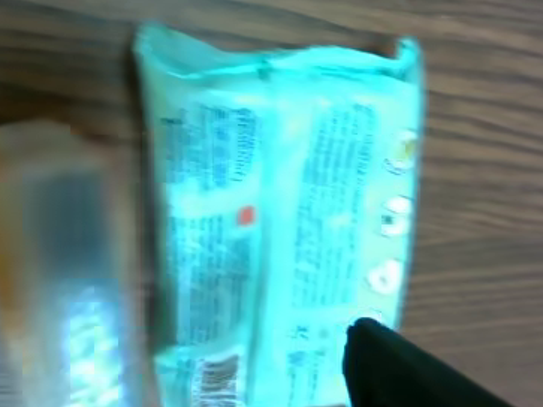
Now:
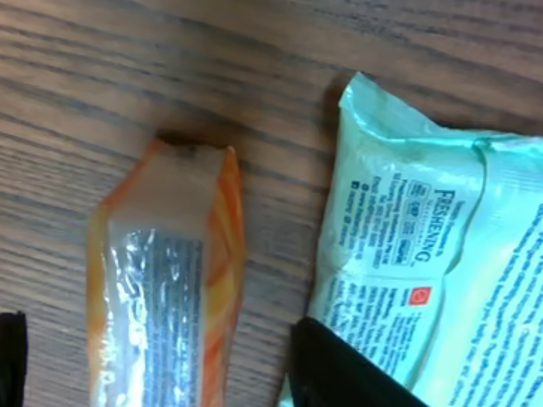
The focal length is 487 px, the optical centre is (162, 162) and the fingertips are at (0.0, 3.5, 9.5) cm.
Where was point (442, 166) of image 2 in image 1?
[234, 88]
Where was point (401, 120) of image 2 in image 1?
[193, 54]
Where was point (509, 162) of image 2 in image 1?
[287, 77]
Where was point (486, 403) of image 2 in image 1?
[318, 295]
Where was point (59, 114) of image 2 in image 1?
out of view
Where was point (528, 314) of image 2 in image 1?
[330, 207]
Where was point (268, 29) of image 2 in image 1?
out of view
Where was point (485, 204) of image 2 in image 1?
[275, 117]
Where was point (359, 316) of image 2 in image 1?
[196, 247]
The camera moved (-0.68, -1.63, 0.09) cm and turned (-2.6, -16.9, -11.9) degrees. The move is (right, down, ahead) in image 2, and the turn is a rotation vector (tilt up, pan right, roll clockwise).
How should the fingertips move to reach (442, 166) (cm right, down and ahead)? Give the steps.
Same point in image 1: (234, 88)
Lens distortion: small
Without the rotation = (234, 88) rotated by (2.6, 16.9, 11.9) degrees = (411, 91)
Parallax in y = 91 - 166 = -75 px
Pixels from centre = 91 - 162 = -71 px
Depth = (focal length * move down - pixels from centre * move ahead) / parallax = (487 * (-1.63) - (-71) * 0.09) / (-75) = (-793.81 - (-6.39)) / (-75) = -787.42 / (-75) = 10.5 cm
Right of the camera = (x - centre x) * depth / focal length = (442 - 162) * 10.5 / 487 = 6.0 cm
Down from the camera = (y - centre y) * depth / focal length = (166 - 162) * 10.5 / 487 = 0.1 cm
Offset = (right, down, depth) - fingertips = (6.0, 0.1, 10.5) - (0.0, 3.5, 9.5) = (6.0, -3.4, 1.0) cm
Between the fingers? no
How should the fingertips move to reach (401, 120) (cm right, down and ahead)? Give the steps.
Same point in image 1: (193, 54)
Lens distortion: small
Without the rotation = (193, 54) rotated by (2.6, 16.9, 11.9) degrees = (371, 47)
Parallax in y = 47 - 120 = -73 px
Pixels from centre = 47 - 162 = -115 px
Depth = (focal length * move down - pixels from centre * move ahead) / parallax = (487 * (-1.63) - (-115) * 0.09) / (-73) = (-793.81 - (-10.35)) / (-73) = -783.46 / (-73) = 10.7 cm
Right of the camera = (x - centre x) * depth / focal length = (401 - 162) * 10.7 / 487 = 5.3 cm
Down from the camera = (y - centre y) * depth / focal length = (120 - 162) * 10.7 / 487 = -0.9 cm
Offset = (right, down, depth) - fingertips = (5.3, -0.9, 10.7) - (0.0, 3.5, 9.5) = (5.3, -4.4, 1.2) cm
Between the fingers? no
